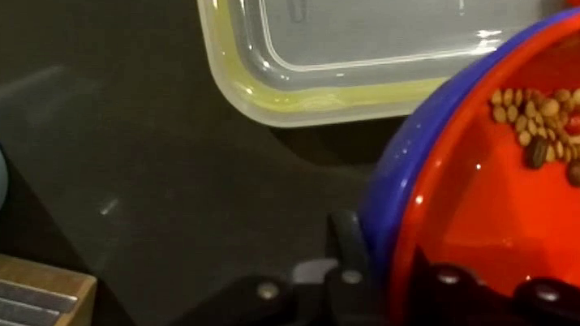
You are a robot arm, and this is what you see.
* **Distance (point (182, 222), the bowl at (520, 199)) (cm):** 19.0
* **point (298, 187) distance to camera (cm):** 32.7
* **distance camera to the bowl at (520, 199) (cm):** 20.5
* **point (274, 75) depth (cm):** 30.9
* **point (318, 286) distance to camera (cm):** 13.2
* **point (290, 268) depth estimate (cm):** 33.8
